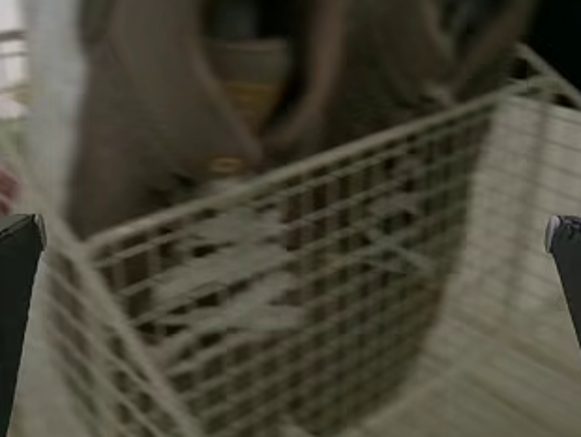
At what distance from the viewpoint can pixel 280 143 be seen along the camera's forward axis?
0.229 m

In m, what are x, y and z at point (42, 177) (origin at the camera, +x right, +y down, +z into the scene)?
(-0.078, -0.013, 0.226)

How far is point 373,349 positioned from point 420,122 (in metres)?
0.105

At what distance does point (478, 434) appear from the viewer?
39.3cm

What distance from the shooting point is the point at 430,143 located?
299 mm

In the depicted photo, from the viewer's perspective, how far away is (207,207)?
22.5cm

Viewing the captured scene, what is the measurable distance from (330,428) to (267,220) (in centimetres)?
12.8

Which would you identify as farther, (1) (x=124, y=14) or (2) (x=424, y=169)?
(2) (x=424, y=169)

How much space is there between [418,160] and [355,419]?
126mm

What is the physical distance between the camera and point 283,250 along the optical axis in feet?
0.886

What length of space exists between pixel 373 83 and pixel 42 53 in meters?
0.124

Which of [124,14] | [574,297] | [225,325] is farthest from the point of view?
[225,325]

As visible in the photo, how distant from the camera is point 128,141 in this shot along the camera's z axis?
20.5cm

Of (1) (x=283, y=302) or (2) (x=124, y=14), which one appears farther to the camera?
(1) (x=283, y=302)

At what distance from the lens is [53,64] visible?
0.710ft

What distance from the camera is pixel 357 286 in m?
0.312

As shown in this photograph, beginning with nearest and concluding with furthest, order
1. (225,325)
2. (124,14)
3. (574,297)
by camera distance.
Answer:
(574,297) → (124,14) → (225,325)

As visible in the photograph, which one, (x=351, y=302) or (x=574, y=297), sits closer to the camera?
(x=574, y=297)

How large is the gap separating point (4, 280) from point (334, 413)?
0.267m

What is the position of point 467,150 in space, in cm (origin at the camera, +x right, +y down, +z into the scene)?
(7.5, -2.9, 31.8)

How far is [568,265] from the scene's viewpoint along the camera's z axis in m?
0.102

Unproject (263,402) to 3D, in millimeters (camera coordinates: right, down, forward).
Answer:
(-11, 73, 295)

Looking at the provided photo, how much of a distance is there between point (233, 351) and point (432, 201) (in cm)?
11.0
